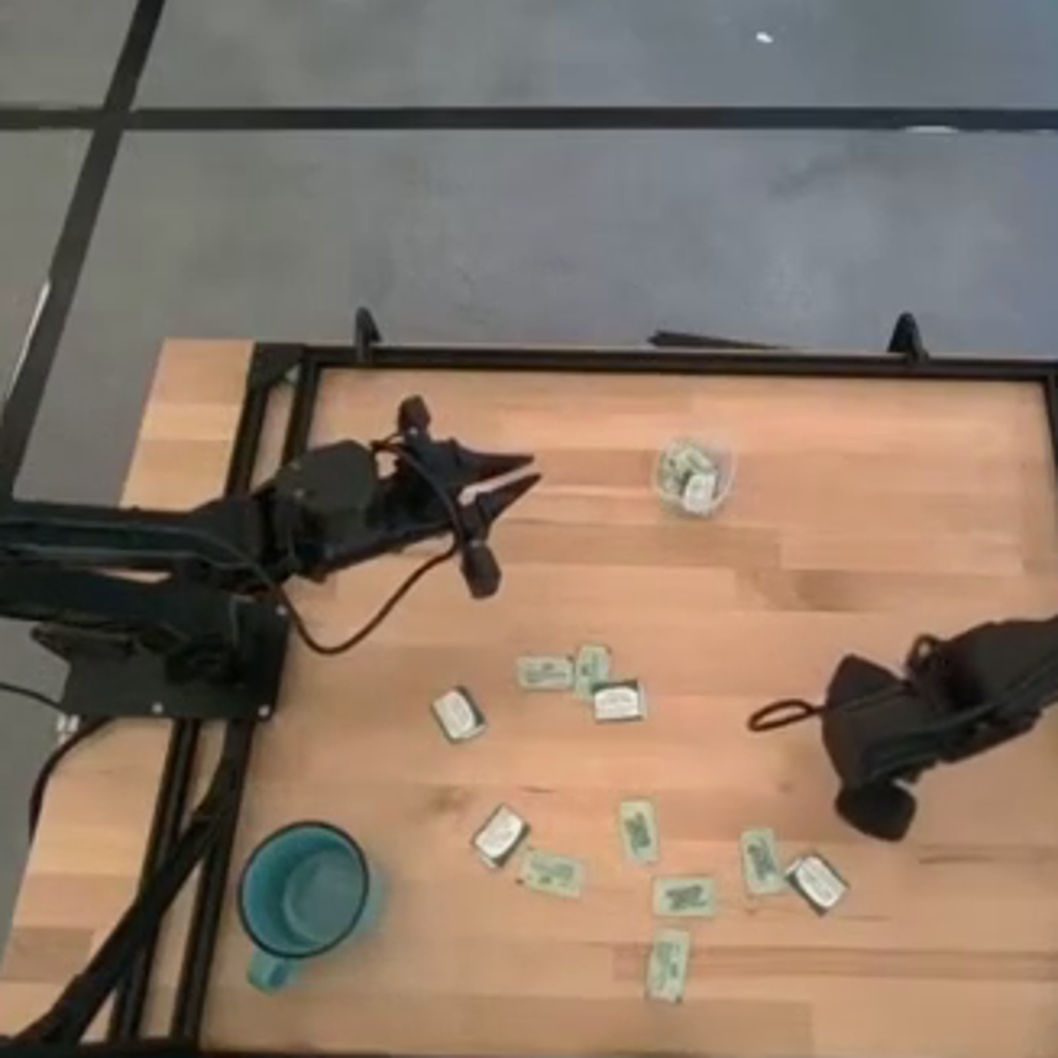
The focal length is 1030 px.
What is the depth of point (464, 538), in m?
0.887
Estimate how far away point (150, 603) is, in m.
0.885
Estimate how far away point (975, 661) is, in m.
0.734
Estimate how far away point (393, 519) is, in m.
0.852
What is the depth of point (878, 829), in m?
0.854
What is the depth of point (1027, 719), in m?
0.722
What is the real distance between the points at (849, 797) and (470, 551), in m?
0.376
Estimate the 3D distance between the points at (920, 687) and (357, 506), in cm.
44.6
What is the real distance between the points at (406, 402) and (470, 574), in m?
0.162
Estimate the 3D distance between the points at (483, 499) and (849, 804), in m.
0.399
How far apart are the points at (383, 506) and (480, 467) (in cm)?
9.6
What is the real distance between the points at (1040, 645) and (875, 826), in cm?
23.1
